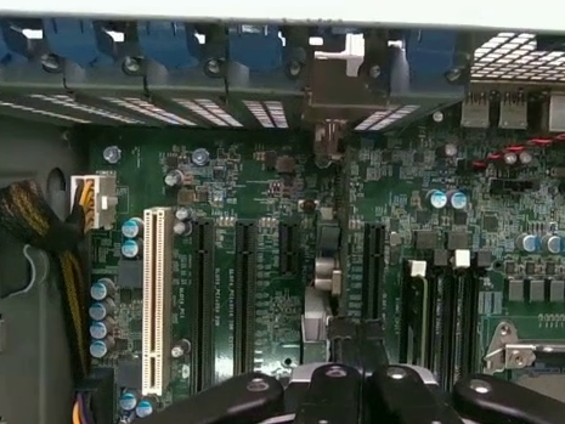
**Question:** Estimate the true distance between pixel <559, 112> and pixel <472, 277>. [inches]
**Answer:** 3in

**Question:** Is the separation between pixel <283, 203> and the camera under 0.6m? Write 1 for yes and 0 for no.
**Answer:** 1

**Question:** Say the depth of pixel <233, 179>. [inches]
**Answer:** 9in

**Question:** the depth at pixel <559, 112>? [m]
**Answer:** 0.19m

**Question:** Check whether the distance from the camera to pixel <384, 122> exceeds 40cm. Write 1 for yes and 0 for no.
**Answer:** 0

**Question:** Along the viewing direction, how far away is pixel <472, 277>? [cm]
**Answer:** 22cm

